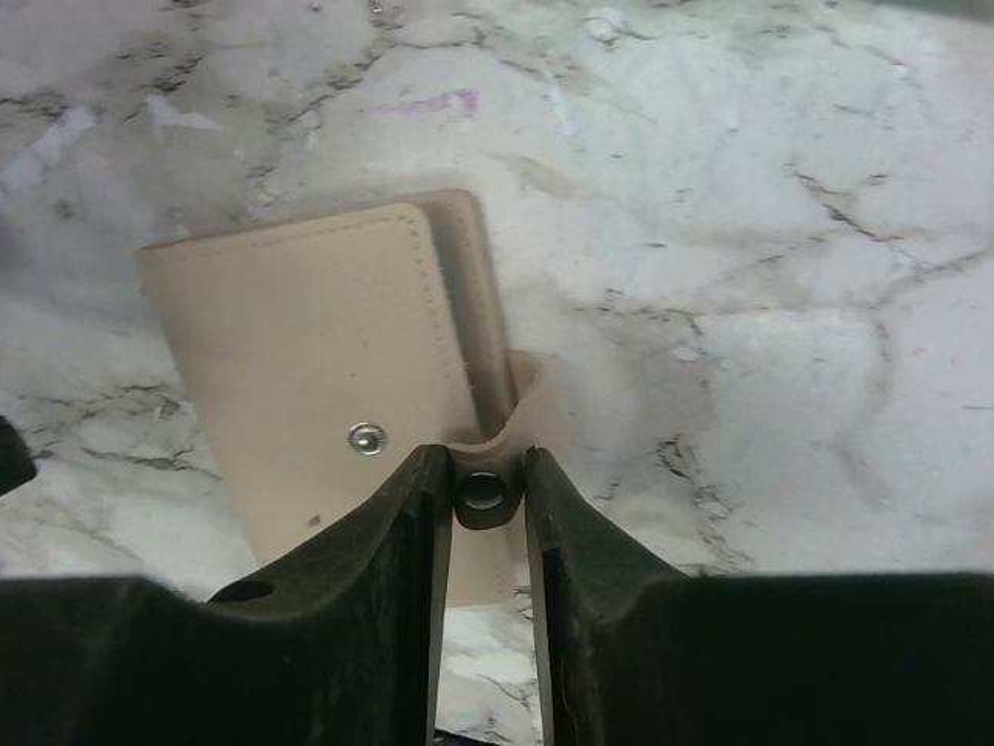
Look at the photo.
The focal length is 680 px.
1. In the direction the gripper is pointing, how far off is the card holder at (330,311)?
About 0.9 in.
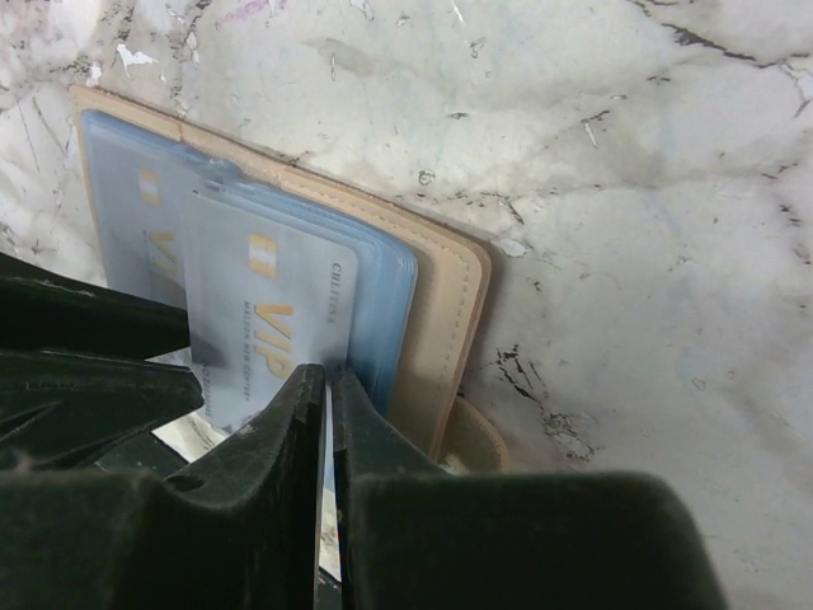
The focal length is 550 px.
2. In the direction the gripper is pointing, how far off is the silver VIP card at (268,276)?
About 0.7 in.
